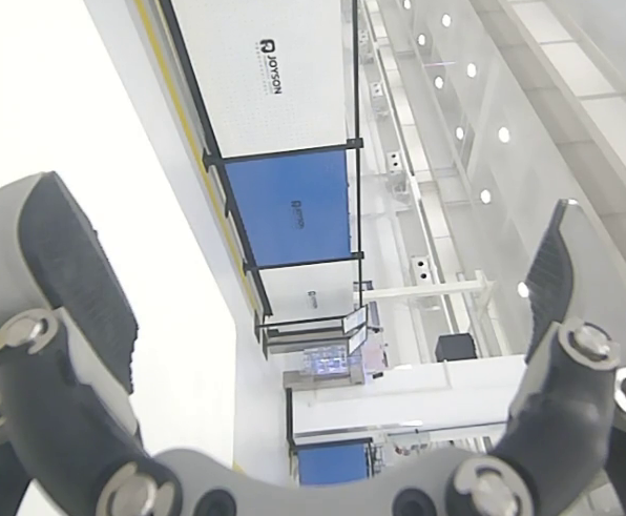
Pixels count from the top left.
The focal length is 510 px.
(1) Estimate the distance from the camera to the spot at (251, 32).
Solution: 2.22 metres
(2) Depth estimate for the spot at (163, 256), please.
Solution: 0.62 metres
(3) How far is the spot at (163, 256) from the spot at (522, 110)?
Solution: 5.33 metres
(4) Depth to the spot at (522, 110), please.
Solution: 5.04 metres
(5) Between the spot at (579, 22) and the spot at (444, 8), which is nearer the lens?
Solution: the spot at (579, 22)
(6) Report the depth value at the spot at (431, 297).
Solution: 5.79 metres
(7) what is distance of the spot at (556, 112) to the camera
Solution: 4.67 metres
